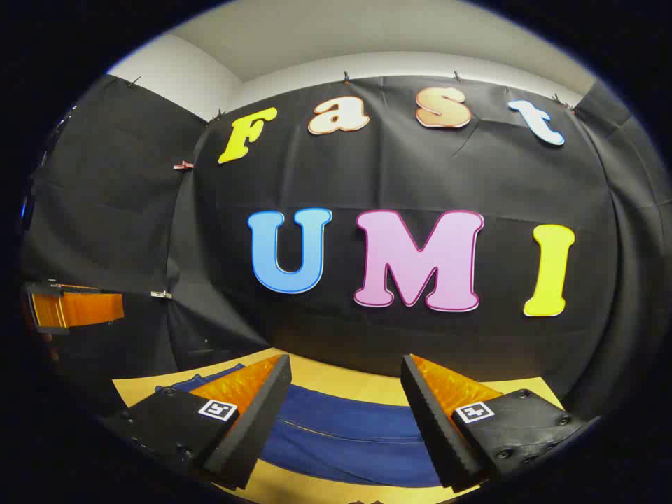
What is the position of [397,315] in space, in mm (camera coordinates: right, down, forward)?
(172, 200, 583)

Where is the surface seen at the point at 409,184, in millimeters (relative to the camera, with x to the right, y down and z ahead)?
(200, -213, 569)

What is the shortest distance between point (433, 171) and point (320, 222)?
0.375m

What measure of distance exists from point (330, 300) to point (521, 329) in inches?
23.54

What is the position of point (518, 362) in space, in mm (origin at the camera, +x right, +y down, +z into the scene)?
(574, 394, 446)

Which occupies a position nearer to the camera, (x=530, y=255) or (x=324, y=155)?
(x=530, y=255)

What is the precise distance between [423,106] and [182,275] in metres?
1.265

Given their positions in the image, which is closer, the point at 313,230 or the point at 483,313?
the point at 483,313

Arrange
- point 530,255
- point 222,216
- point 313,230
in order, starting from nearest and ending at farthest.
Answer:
point 530,255 < point 313,230 < point 222,216

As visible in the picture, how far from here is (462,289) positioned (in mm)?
505

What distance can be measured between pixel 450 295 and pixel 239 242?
75.4cm

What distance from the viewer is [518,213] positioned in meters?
0.444

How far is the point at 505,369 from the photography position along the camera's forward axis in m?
0.466

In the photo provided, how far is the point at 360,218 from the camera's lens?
619 mm

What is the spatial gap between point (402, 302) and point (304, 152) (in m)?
0.644

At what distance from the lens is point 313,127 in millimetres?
718

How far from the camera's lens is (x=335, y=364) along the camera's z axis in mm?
698

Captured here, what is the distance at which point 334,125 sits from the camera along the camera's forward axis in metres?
0.684

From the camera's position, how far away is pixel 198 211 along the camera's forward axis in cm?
93.2

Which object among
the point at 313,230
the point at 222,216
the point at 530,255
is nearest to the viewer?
the point at 530,255

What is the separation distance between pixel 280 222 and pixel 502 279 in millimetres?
705

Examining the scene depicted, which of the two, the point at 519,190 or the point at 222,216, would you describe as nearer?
the point at 519,190

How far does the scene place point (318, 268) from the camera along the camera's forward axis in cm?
67.4
